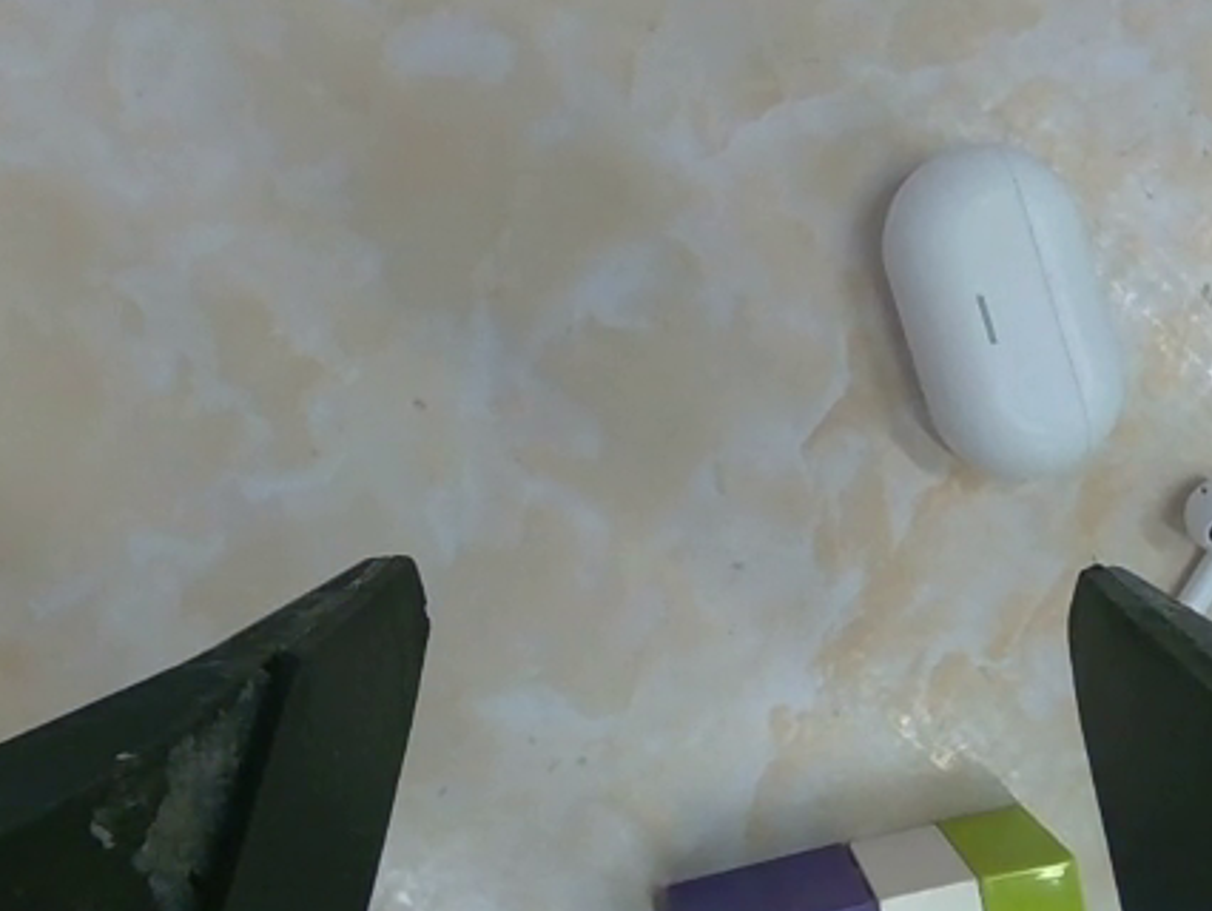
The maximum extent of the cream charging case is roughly 66 millimetres.
